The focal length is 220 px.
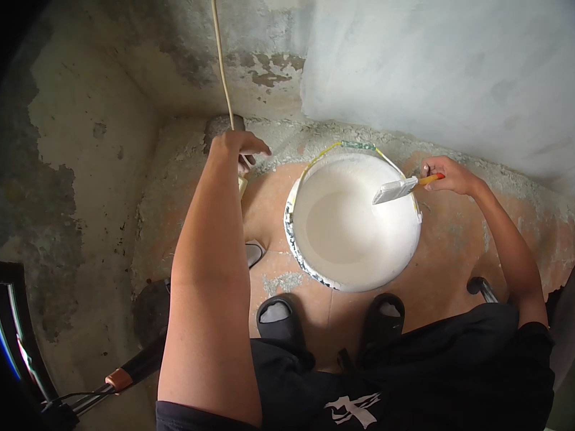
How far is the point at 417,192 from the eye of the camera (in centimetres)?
63.0

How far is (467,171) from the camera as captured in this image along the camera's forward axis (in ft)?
0.974

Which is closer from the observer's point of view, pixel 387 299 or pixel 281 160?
pixel 387 299

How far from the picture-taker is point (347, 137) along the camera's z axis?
2.185ft

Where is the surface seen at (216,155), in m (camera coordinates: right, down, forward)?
(-0.103, -0.085, 0.297)

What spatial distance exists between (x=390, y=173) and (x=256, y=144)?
290 millimetres

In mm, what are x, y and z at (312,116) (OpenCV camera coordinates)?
(72, -309, 635)

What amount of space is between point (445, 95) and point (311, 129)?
0.425 m

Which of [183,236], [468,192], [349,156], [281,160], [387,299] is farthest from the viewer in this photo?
[281,160]

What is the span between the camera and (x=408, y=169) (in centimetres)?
64.3

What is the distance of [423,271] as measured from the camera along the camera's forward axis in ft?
1.966

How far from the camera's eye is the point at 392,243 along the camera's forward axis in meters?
0.490

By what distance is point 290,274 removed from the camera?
607 mm

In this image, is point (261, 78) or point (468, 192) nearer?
point (468, 192)

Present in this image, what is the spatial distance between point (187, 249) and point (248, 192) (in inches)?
18.92

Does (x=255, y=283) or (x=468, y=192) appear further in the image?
(x=255, y=283)

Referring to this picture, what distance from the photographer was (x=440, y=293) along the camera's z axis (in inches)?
22.84

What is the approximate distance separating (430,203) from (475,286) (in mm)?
360

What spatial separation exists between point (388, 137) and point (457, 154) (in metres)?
0.317

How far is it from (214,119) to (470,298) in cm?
111.2

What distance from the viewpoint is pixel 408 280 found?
59.5 cm

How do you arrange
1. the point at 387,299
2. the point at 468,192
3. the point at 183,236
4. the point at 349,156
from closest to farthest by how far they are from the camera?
the point at 183,236 → the point at 468,192 → the point at 349,156 → the point at 387,299

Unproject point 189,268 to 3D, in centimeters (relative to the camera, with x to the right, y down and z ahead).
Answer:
(-8.4, 4.5, 17.1)
